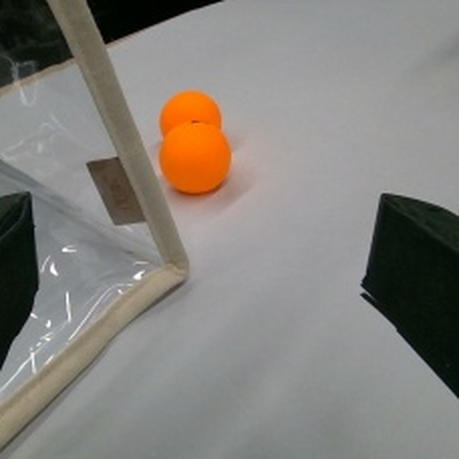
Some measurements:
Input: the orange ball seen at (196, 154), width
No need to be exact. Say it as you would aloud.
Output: four centimetres
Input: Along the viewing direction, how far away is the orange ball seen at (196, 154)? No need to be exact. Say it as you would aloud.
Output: twenty-three centimetres
